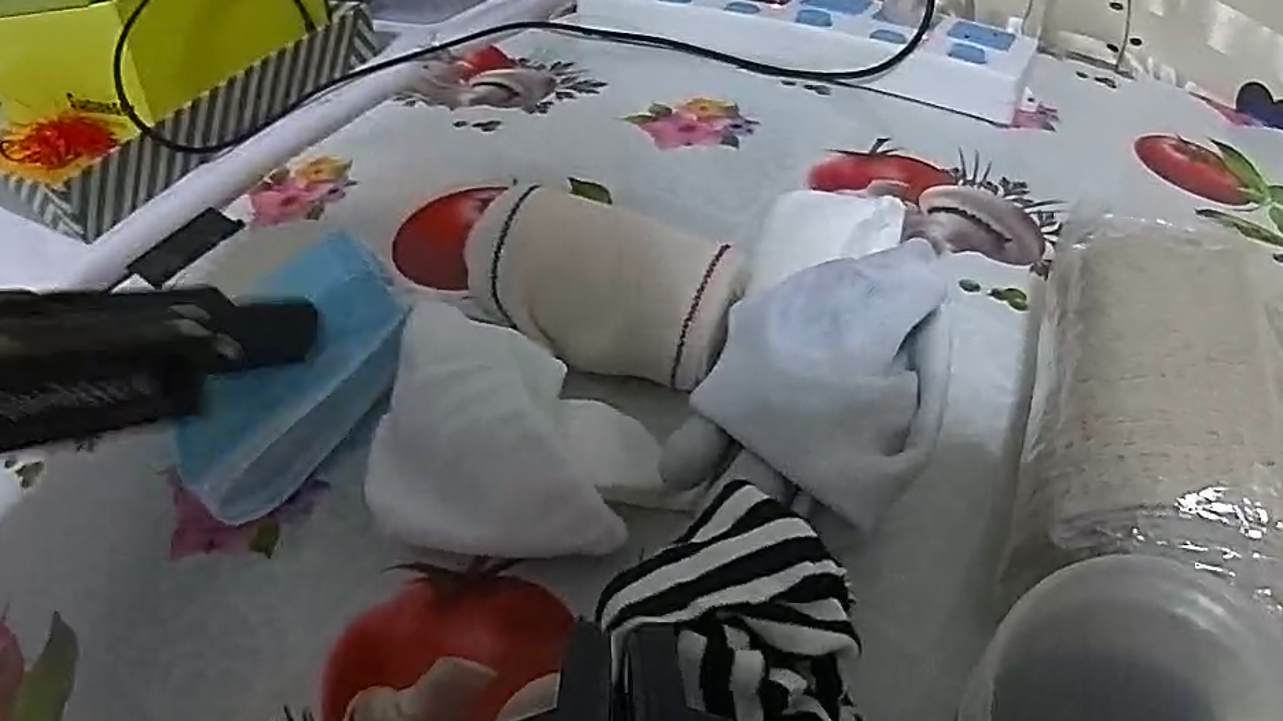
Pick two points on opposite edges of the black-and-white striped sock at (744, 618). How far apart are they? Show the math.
Physical span: about 4.6 cm
Endpoints: (661, 550), (851, 704)
Span in pixels = sqrt((851 - 661)^2 + (704 - 550)^2) = 245 px
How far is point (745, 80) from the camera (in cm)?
40.1
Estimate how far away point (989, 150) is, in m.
0.342
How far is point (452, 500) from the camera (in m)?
0.197
